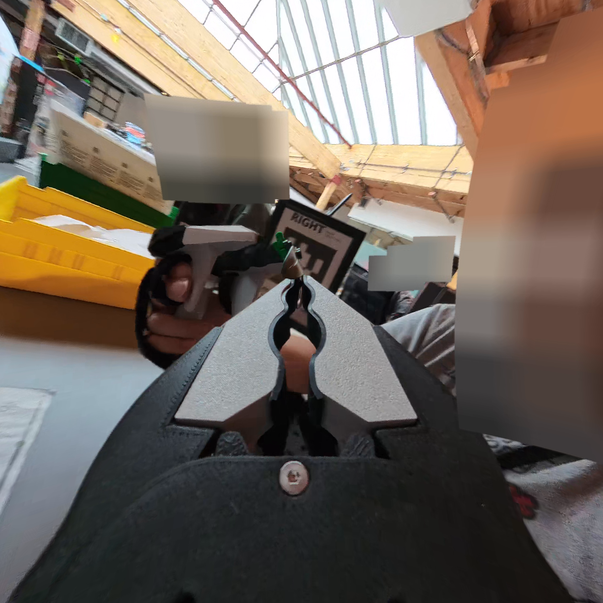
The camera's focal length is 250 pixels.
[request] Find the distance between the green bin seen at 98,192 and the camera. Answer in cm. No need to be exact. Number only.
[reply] 60
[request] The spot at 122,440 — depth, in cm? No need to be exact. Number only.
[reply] 6
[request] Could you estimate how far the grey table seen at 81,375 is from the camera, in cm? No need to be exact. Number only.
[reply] 28
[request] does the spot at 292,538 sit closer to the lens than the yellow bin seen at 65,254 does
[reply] yes
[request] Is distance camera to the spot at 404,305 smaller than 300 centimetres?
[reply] yes
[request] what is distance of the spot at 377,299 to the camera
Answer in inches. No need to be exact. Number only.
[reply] 73
